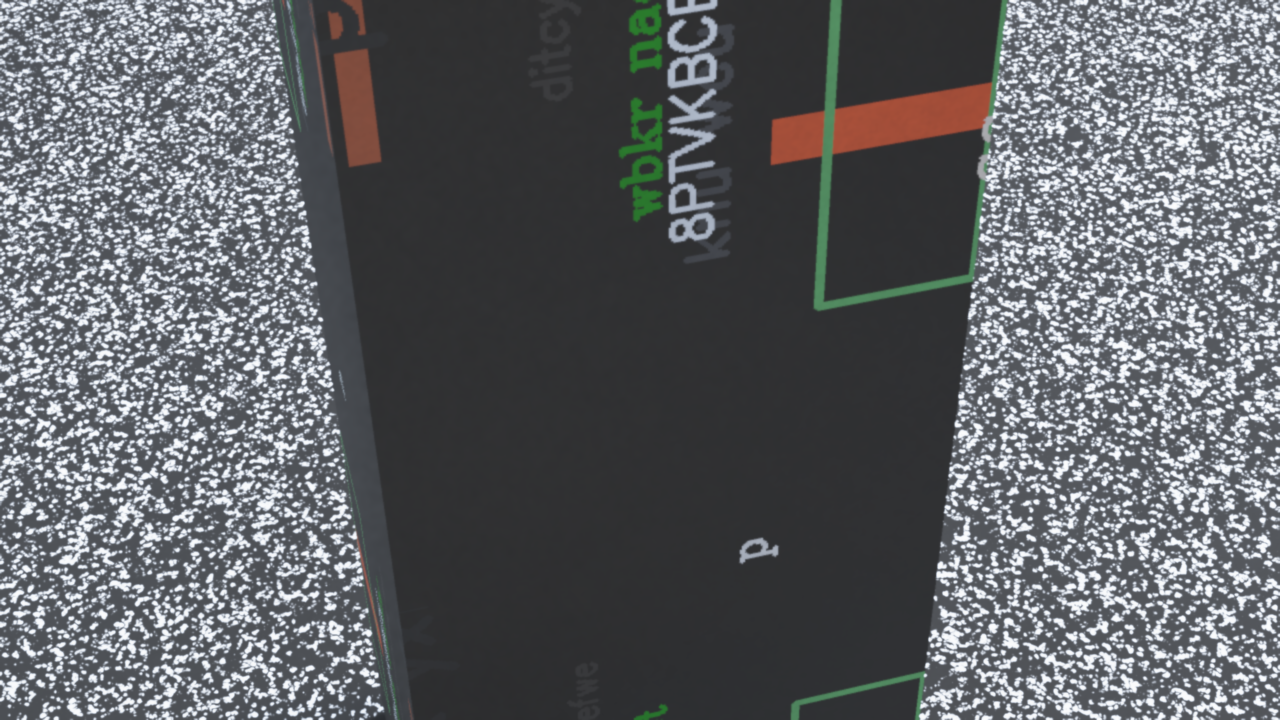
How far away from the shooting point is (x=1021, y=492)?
16.07 inches

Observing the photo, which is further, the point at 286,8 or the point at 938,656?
the point at 938,656

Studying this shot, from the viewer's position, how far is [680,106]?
20.7cm

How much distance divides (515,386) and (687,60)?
0.146 feet

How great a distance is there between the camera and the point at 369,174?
202 millimetres

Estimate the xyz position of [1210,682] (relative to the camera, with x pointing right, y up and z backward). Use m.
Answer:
(0.106, -0.060, -0.370)

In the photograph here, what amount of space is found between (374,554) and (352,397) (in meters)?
0.033

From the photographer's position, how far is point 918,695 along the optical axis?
0.932 ft

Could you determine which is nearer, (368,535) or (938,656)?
(368,535)

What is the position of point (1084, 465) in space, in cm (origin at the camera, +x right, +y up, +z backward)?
(9.3, -2.2, -41.4)

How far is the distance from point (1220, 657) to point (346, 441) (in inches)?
6.92

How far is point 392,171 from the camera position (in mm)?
202

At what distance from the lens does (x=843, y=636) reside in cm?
27.1

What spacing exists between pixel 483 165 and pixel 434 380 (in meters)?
0.029

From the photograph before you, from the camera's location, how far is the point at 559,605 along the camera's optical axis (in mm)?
251

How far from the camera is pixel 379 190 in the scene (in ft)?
0.667

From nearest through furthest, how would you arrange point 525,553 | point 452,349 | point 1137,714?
point 452,349 < point 525,553 < point 1137,714

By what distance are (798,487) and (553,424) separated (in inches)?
1.42

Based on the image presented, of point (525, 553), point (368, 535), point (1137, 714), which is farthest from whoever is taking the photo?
point (1137, 714)

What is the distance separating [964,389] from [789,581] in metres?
0.181

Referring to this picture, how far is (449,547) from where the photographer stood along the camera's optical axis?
0.239 m

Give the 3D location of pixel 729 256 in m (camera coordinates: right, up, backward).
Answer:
(0.010, 0.012, -0.222)
